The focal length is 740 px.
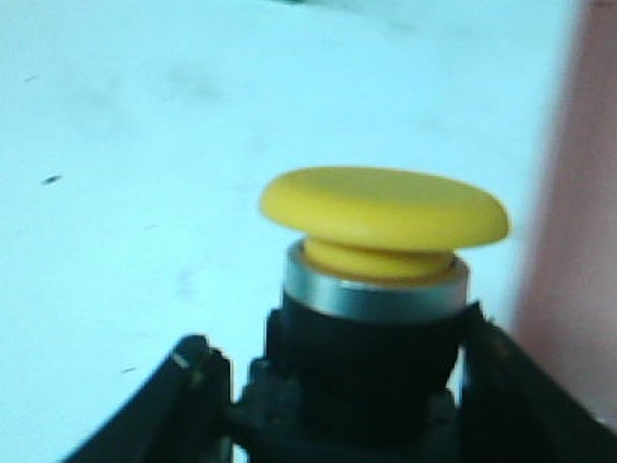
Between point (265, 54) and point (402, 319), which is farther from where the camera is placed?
point (265, 54)

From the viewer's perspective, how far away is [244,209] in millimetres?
358

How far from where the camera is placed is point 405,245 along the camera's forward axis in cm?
9.5

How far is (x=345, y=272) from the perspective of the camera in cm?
9.9

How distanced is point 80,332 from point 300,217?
0.944 ft

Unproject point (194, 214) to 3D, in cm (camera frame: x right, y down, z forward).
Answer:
(-5.5, -0.9, 36.3)

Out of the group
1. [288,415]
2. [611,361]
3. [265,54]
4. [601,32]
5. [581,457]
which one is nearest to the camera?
[581,457]

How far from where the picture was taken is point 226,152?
36.6 centimetres

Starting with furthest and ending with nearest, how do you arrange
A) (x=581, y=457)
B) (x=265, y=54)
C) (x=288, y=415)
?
(x=265, y=54) → (x=288, y=415) → (x=581, y=457)

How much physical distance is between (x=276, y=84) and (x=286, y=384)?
28.5 centimetres

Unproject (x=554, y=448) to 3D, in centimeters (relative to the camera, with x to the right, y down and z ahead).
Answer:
(2.6, 2.2, 7.8)

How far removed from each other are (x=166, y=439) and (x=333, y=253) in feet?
0.103

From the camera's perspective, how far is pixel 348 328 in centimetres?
9.6

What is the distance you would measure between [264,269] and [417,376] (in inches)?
10.05

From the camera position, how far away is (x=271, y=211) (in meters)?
0.106

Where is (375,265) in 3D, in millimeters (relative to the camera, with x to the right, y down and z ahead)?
(9, 4, 98)

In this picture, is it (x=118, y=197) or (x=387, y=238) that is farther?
(x=118, y=197)

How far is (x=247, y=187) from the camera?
0.360 metres

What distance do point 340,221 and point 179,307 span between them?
0.269 metres

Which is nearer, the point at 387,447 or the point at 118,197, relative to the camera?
the point at 387,447

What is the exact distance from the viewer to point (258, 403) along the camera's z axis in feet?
0.303

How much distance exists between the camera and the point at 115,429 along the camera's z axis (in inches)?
3.40

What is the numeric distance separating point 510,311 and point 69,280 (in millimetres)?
231
